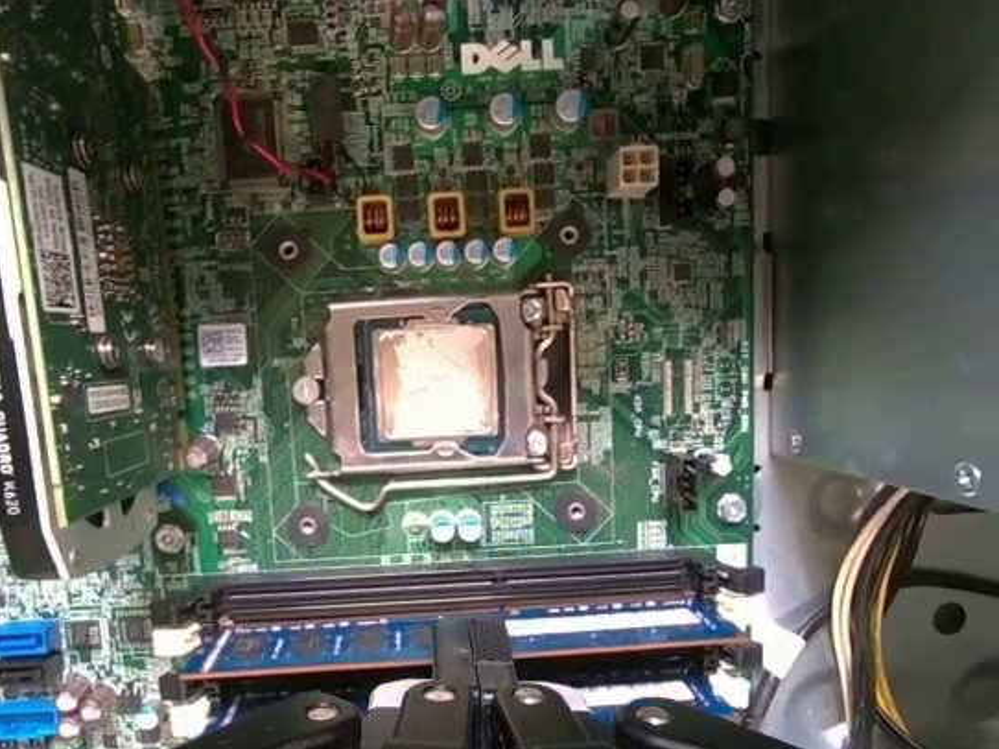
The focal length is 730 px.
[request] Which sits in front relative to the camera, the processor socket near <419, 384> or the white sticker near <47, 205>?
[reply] white sticker
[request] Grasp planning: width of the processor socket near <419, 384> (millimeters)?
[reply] 51
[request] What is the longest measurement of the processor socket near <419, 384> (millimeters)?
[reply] 73
